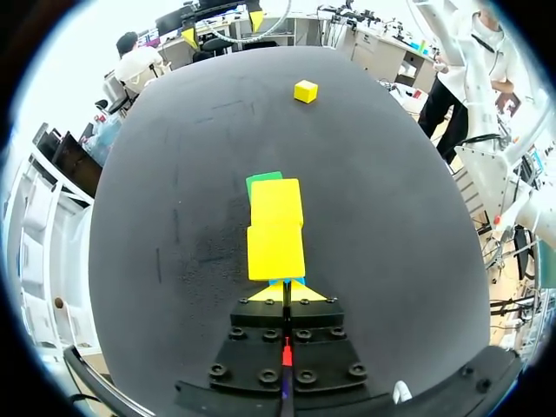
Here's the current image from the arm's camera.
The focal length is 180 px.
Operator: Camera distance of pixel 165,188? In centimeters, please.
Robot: 21.4 cm
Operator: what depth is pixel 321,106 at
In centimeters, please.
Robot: 28.5 cm
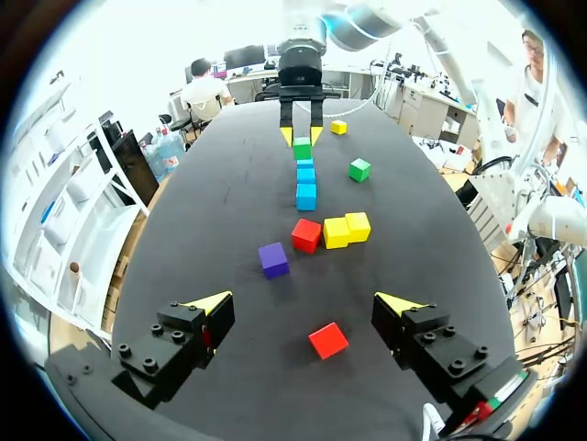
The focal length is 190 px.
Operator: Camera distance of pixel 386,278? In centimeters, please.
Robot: 23.5 cm
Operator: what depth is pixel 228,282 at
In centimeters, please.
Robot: 23.6 cm
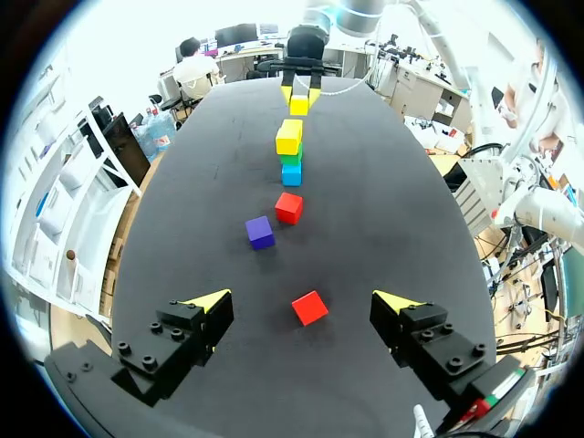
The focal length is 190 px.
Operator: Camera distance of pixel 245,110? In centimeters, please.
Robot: 48.1 cm
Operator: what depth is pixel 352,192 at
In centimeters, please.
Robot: 31.6 cm
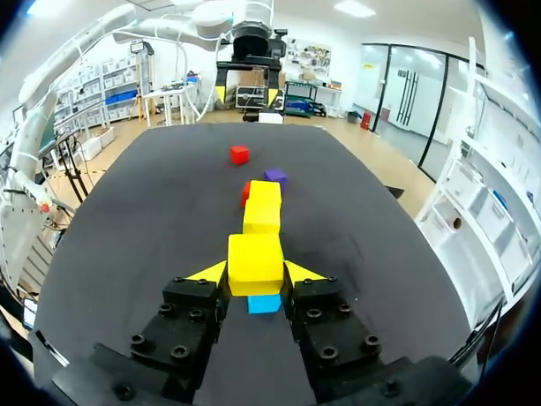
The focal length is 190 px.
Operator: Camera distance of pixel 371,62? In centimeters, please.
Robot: 315.6 cm
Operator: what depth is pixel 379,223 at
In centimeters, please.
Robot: 29.5 cm
